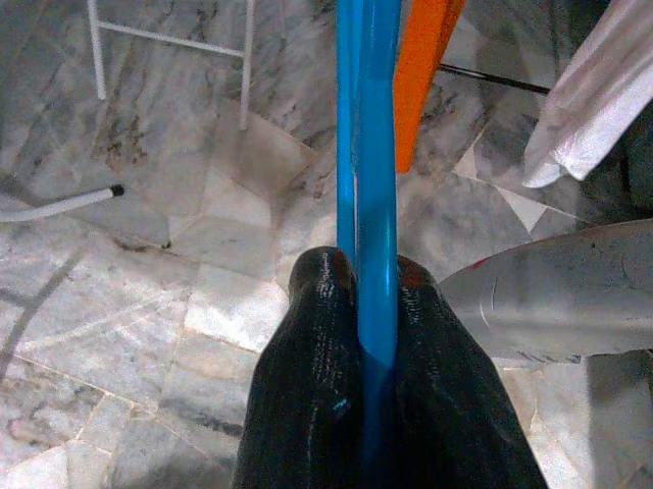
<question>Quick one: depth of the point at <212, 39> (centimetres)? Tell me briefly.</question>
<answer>About 120.2 centimeters.</answer>
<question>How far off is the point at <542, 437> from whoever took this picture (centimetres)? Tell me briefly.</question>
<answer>It's roughly 89.5 centimeters from the lens.</answer>
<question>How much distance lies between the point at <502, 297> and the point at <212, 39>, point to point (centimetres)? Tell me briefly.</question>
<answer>It comes to 119.4 centimeters.</answer>
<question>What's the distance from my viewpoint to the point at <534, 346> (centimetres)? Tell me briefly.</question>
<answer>Looks like 31.0 centimeters.</answer>
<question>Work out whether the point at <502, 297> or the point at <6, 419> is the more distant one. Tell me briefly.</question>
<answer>The point at <6, 419> is deeper.</answer>
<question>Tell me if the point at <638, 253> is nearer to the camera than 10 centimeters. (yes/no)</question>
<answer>no</answer>
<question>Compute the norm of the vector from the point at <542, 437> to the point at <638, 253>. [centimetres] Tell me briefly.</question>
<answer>roughly 83.3 centimeters</answer>
